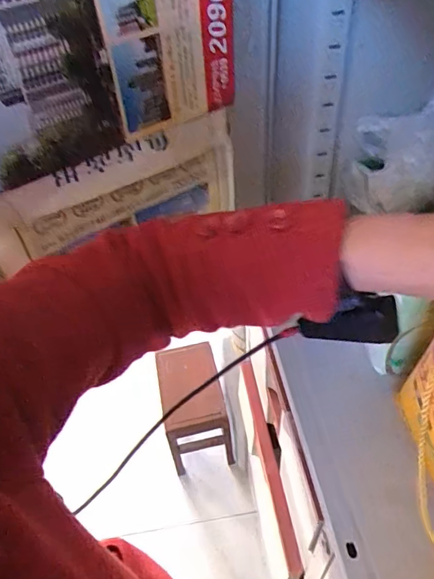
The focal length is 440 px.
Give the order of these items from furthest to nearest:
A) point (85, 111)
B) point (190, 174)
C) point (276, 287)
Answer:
point (190, 174)
point (85, 111)
point (276, 287)

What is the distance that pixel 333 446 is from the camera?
50.8 centimetres

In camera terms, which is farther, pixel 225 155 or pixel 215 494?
pixel 215 494

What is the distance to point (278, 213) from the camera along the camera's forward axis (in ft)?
0.977

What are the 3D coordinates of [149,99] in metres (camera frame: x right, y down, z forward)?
(-0.065, -0.183, 0.424)

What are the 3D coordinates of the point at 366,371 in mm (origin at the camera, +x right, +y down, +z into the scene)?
(176, 97, 518)

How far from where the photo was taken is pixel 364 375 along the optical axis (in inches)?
20.43

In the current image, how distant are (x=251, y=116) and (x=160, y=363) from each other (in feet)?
3.505

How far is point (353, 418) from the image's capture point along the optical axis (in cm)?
51.5

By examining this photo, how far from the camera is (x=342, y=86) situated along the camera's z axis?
0.565 meters

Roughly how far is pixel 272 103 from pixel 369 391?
35.5cm

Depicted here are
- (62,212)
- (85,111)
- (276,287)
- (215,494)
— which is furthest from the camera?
(215,494)

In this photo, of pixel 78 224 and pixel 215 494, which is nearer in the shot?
pixel 78 224

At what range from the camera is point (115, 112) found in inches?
16.06

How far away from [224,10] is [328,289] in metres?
0.292

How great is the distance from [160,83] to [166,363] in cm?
111.4

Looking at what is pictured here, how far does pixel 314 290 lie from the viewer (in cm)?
31.0

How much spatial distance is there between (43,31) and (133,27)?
0.260ft

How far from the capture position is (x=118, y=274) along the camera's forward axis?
0.319 meters

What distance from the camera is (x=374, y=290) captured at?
11.34 inches

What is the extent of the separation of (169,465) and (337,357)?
1.121 metres

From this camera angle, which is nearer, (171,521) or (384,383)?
(384,383)

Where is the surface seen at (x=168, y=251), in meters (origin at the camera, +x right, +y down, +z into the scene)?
(-0.035, -0.027, 0.318)
